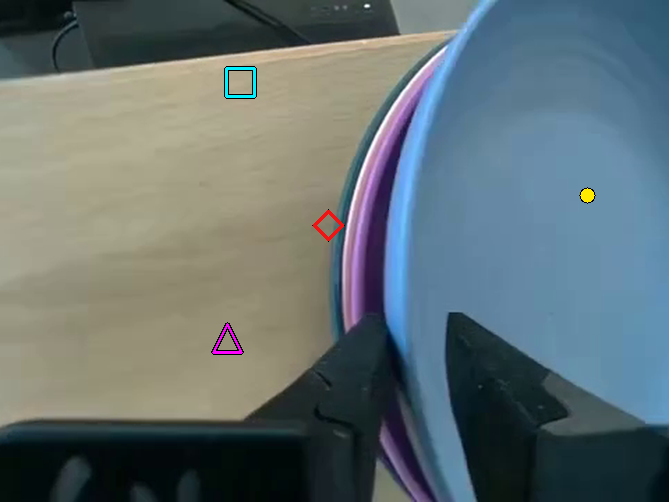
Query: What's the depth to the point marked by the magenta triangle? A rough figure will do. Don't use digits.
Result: fifteen centimetres
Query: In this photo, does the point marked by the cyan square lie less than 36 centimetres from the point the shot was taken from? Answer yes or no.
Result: yes
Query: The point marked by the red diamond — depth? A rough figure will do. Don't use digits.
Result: sixteen centimetres
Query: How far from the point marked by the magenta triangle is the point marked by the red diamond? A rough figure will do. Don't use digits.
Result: five centimetres
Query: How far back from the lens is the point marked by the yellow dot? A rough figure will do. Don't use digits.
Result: seventeen centimetres
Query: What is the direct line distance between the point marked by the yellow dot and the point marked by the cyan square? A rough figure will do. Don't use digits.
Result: fourteen centimetres
